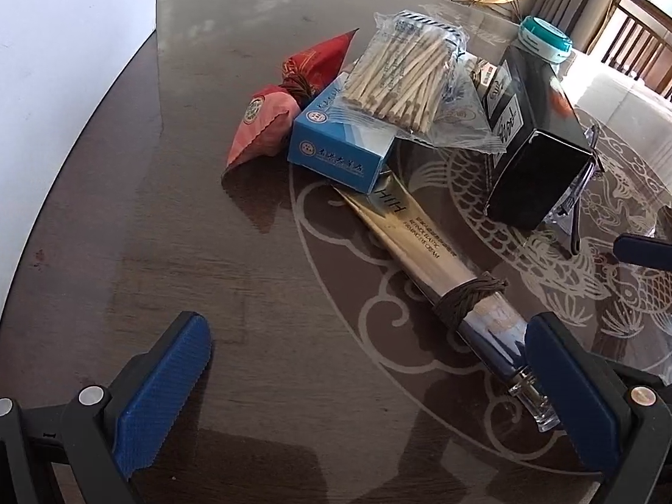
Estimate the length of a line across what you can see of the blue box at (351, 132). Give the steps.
Physical span: about 4.1 cm
Opposite edges: (302, 111), (391, 149)
Span in pixels = sqrt((391 - 302)^2 + (149 - 111)^2) = 97 px
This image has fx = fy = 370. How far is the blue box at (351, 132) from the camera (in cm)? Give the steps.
Depth = focal length * physical span / span in pixels = 370 * 4.1 / 97 = 15.6 cm
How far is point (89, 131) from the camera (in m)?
0.151
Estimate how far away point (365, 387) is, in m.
0.116
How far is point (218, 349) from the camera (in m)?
0.111
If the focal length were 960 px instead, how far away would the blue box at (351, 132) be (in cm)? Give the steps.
Depth = focal length * physical span / span in pixels = 960 * 4.1 / 97 = 40.6 cm
